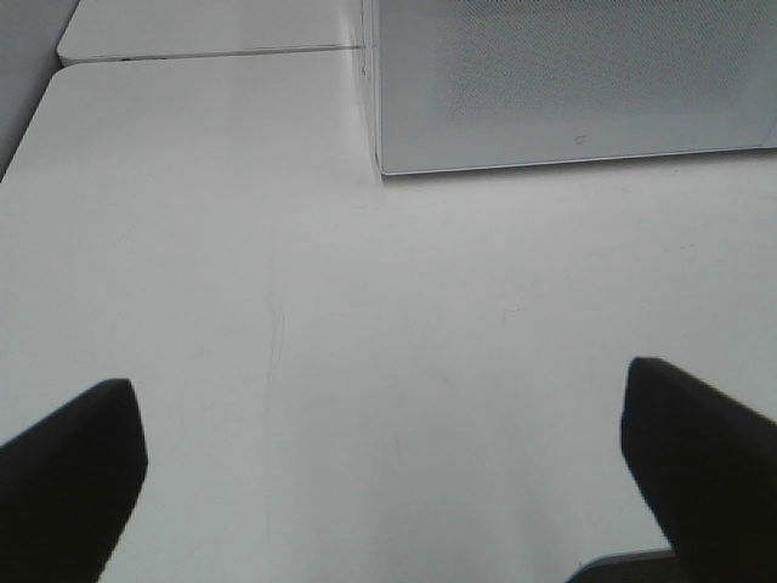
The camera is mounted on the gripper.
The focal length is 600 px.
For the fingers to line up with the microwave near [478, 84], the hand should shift 7.7 cm to the right.
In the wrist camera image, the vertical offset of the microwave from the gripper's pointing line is 3.8 cm up.
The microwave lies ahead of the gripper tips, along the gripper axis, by 38.0 cm.
